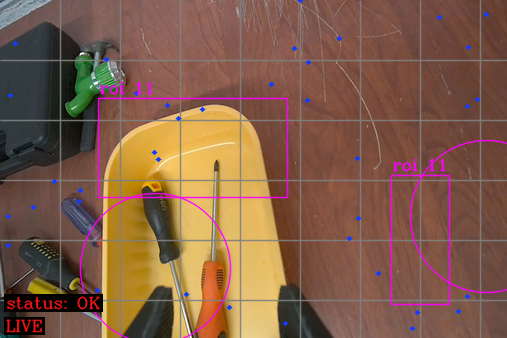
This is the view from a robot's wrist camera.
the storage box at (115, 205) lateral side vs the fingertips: Left.
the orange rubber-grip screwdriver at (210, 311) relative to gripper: 0.02 m to the left, 0.16 m down and 0.10 m forward.
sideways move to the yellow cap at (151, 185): 0.09 m to the left.
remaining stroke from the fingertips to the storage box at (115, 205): 0.16 m.
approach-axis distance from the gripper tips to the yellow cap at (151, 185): 0.19 m.
